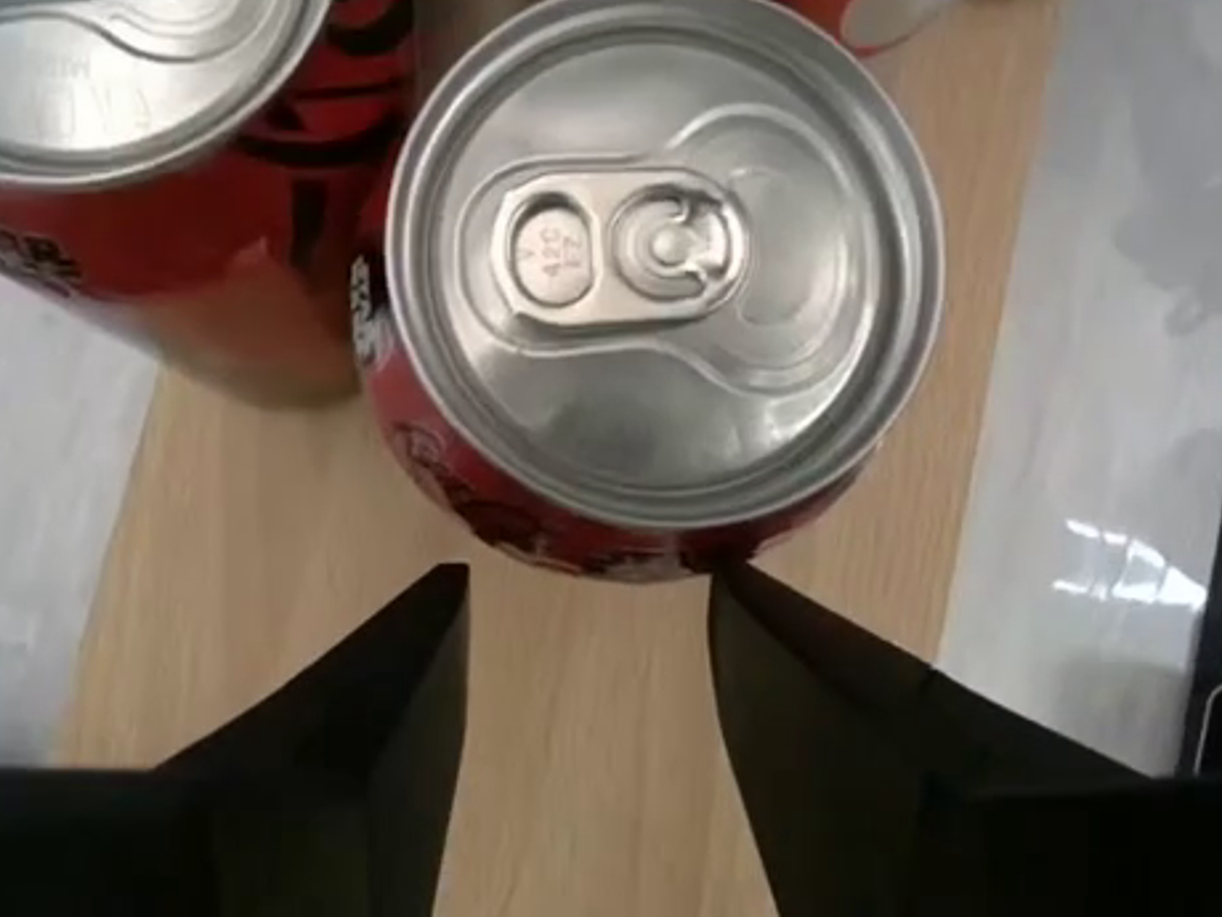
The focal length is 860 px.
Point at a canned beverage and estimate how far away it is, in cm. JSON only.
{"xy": [649, 293], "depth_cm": 8.3}
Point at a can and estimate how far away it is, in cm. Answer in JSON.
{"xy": [126, 118], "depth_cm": 7.9}
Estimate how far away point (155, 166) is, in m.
0.08
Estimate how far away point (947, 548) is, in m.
0.21
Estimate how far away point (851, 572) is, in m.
0.20
